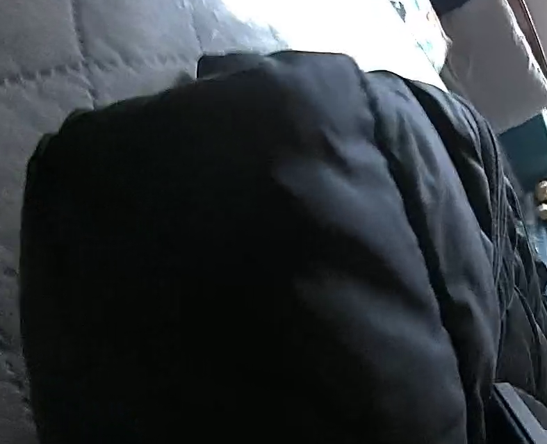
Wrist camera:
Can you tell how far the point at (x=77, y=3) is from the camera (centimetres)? Roughly 11 centimetres from the viewpoint.
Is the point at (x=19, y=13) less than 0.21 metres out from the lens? Yes.
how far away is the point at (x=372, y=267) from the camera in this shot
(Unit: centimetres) Roughly 7 centimetres from the viewpoint.
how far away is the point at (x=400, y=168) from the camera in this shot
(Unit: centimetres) 8 centimetres or so.
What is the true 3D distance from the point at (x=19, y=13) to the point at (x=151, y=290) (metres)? It comes to 0.09 metres.
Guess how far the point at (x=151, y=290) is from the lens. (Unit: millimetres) About 69 millimetres.
